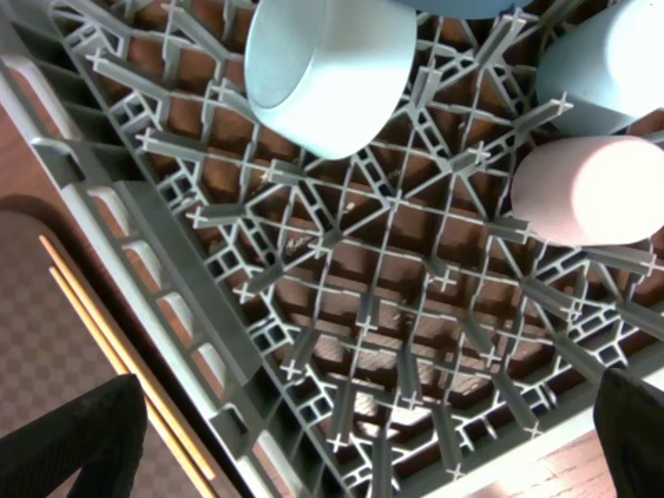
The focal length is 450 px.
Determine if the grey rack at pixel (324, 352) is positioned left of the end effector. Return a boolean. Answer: true
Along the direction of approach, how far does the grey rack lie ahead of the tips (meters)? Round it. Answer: 0.22
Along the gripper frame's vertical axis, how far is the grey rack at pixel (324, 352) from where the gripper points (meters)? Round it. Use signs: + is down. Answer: 0.15
